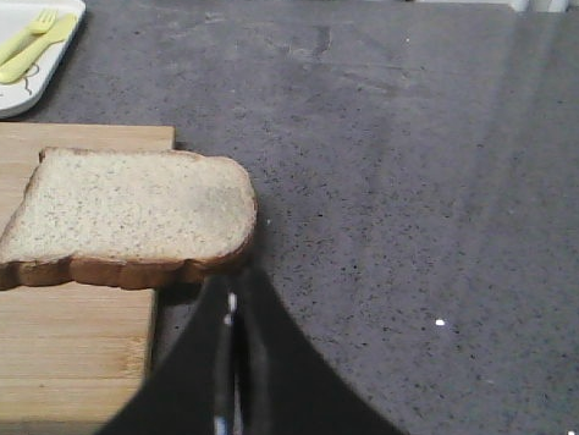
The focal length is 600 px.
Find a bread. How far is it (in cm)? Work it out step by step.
Location: (121, 219)
Edges: (11, 218), (254, 218)
Apparent size = 254 − 11 = 243 px
True size ≈ 13.5 cm
Depth = focal length × true size / apparent size = 600 × 13.5 / 243 = 33.3 cm
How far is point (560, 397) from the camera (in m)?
0.290
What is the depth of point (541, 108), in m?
0.530
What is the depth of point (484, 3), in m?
0.749
